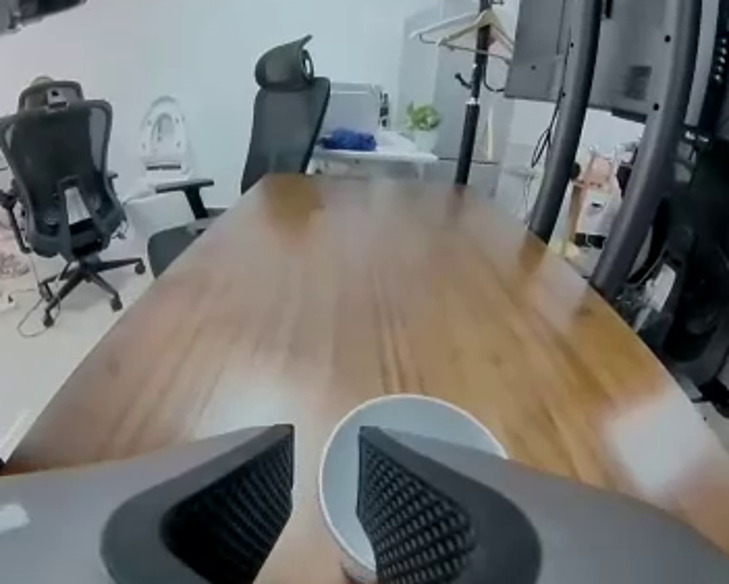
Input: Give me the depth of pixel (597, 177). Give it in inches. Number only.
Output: 53.1
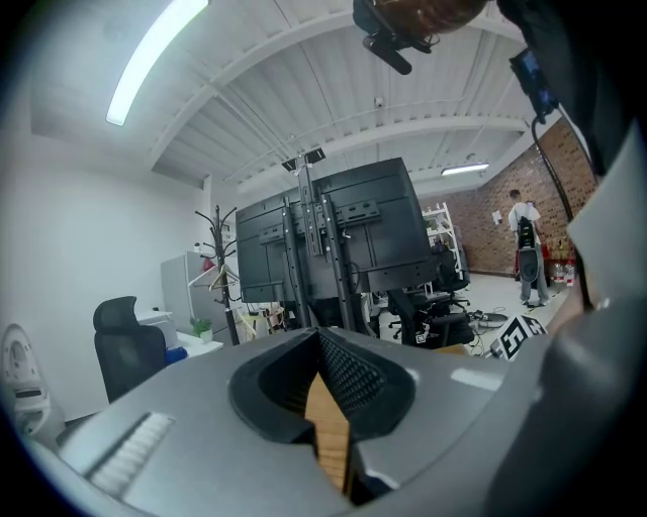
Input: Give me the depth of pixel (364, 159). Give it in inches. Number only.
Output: 96.4
